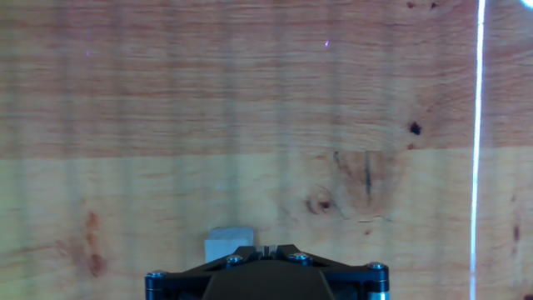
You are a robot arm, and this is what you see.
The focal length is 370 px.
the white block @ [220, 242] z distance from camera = 27 centimeters
